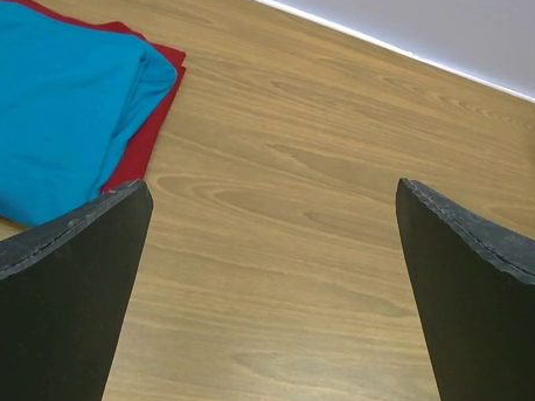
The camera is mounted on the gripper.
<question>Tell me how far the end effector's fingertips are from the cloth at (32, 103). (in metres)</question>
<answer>0.337m</answer>
